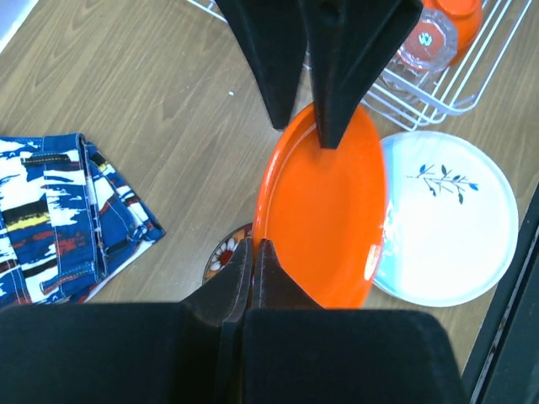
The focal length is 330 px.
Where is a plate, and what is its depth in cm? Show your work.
Pixel: (451, 223)
Edge pixels: (444, 306), (452, 136)
Size in the image = √((452 − 444)² + (306 − 136)²) = 170 px
Physical size ≈ 20.6 cm
Distance from the camera = focal length × physical size / size in the image = 330 × 20.6 / 170 = 40.0 cm
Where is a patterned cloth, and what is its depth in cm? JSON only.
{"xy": [76, 223], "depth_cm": 37.0}
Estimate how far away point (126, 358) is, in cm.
3.1
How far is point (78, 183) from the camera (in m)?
0.381
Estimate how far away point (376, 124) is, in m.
0.427
